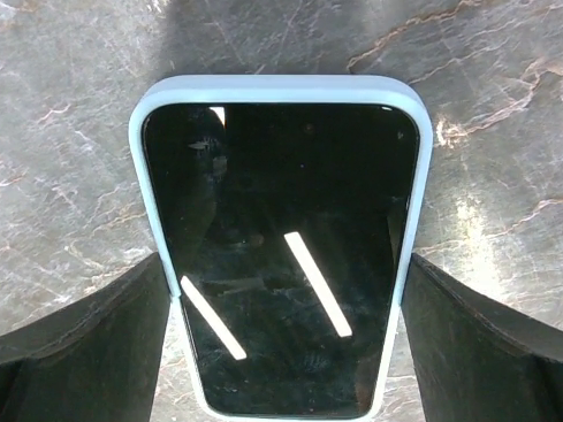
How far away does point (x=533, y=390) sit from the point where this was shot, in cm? 6.7
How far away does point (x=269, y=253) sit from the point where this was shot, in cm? 13.6
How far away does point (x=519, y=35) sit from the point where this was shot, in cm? 10.4
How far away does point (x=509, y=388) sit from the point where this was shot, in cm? 7.4
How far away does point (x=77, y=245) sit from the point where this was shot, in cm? 15.6
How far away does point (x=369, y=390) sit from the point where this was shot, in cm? 17.4
